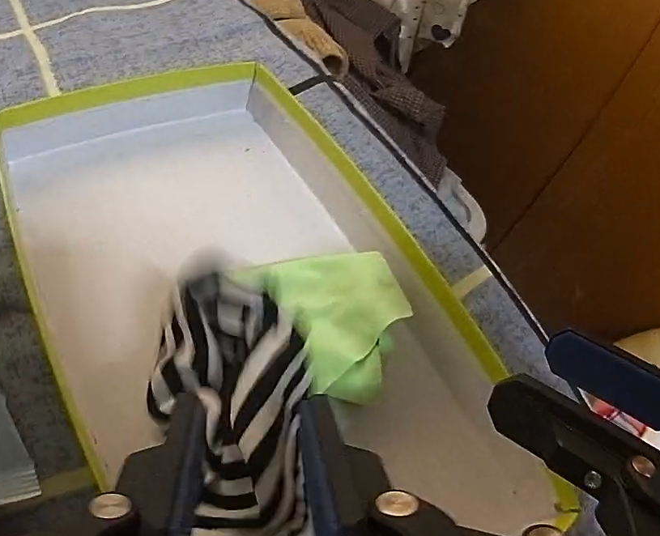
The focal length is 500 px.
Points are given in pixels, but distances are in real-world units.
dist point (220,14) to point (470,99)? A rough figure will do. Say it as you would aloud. seventy-three centimetres
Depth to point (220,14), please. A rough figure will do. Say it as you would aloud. thirty-four centimetres
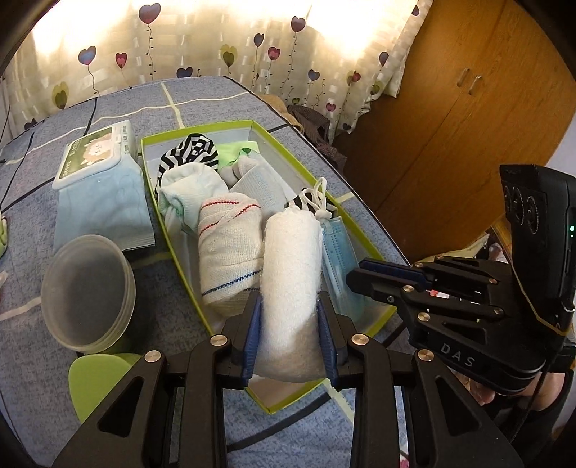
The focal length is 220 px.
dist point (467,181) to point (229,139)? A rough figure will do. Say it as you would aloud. eighty-three centimetres
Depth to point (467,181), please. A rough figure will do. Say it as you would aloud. sixty centimetres
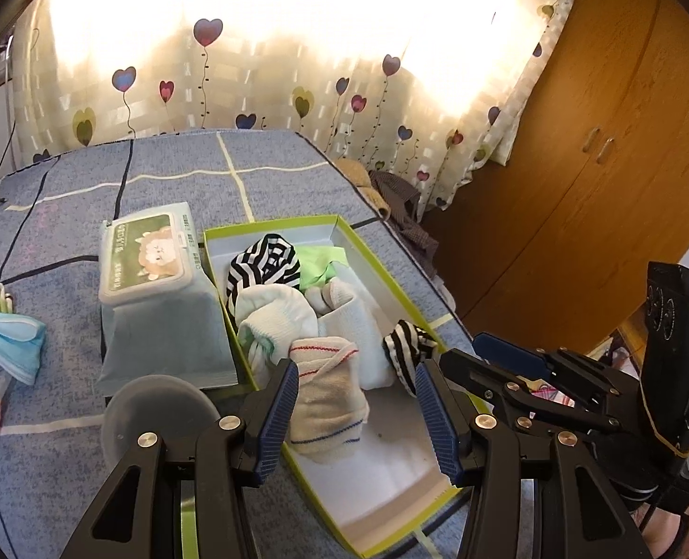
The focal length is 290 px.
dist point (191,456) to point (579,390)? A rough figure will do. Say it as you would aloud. twenty centimetres
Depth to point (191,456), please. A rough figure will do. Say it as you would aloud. six centimetres
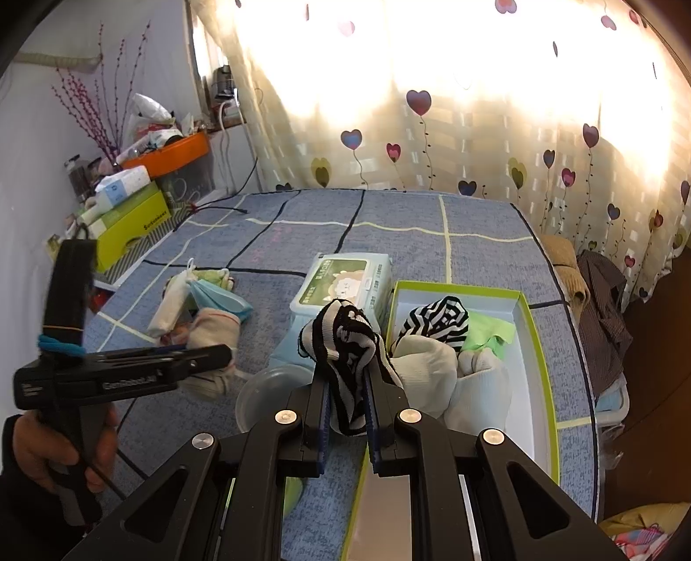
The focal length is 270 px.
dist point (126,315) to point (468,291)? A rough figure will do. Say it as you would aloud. fifty-three centimetres
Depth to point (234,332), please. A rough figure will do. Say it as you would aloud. twenty-two centimetres
